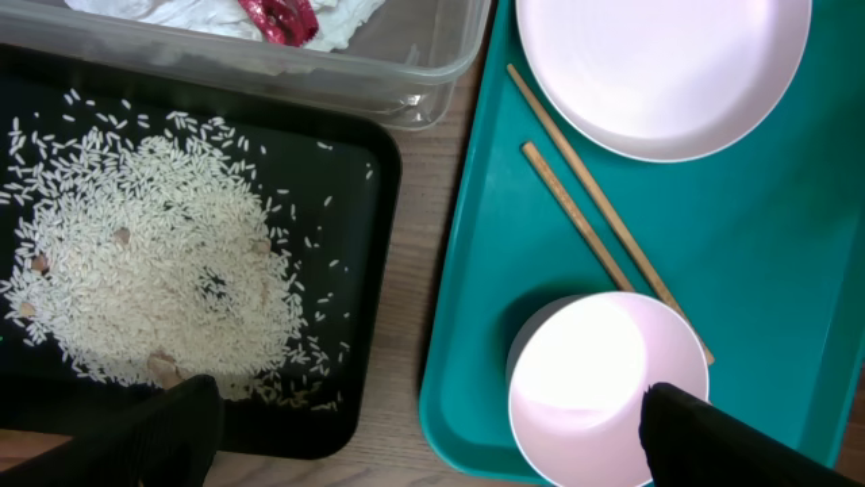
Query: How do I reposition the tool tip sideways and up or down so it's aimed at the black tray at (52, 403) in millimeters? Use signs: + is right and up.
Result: (-218, -119)
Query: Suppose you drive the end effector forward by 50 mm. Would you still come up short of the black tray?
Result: Yes
